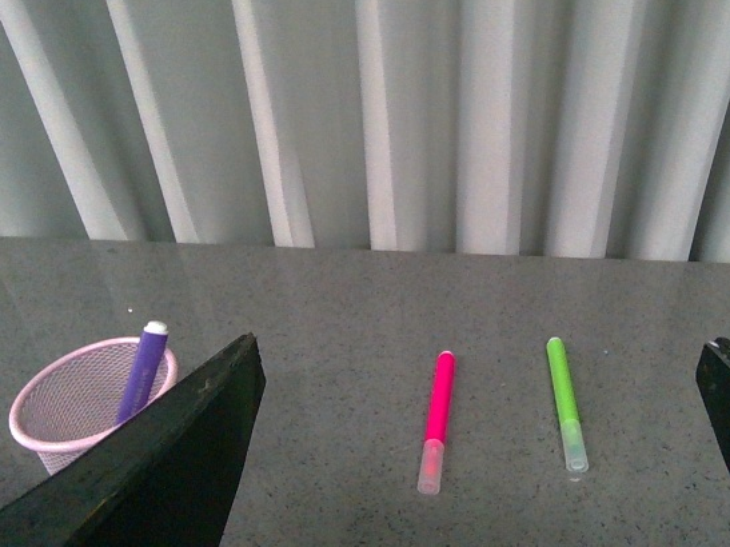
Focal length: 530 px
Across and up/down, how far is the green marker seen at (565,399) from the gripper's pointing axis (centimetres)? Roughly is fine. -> Right: 10 cm and down: 26 cm.
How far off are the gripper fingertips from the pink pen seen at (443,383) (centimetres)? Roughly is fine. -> About 36 cm.
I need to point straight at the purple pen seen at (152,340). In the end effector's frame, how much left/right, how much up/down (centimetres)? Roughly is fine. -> Left: 15 cm and down: 12 cm.
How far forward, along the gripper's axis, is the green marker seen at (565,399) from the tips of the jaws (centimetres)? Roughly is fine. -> About 23 cm.
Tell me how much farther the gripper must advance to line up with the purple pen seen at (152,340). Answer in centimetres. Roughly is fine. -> About 14 cm.
